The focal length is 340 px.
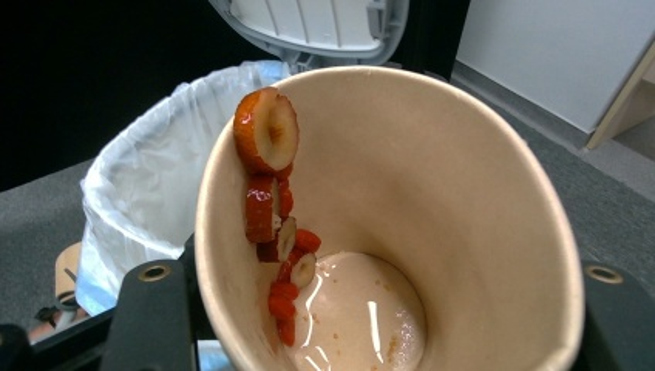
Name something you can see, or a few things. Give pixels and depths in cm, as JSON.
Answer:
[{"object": "tilted cup", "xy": [462, 201], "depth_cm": 9.6}, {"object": "liner", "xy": [147, 178], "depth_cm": 29.8}, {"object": "lid", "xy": [309, 22], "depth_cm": 28.1}]

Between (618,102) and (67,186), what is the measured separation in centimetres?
226.2

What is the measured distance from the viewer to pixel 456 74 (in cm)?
179.7

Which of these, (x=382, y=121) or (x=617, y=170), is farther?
(x=617, y=170)

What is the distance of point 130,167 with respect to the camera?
0.276m

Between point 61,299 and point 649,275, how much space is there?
1448 millimetres

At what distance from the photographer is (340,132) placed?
4.37 inches

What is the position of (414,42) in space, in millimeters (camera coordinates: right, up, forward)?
(392, 633, 1483)

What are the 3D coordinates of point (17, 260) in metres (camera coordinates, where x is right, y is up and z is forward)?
(-1.141, -0.278, 1.233)

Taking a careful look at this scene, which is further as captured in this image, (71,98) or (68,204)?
(68,204)

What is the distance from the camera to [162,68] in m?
0.791

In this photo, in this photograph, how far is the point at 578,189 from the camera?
1.240 metres

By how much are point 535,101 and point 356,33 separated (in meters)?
1.541

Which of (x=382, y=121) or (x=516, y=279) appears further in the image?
(x=382, y=121)

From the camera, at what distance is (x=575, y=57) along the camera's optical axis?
1.260 m

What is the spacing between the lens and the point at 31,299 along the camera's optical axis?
112.5cm

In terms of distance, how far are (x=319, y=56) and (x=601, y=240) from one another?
4.073 feet

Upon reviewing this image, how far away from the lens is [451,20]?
1.369 metres
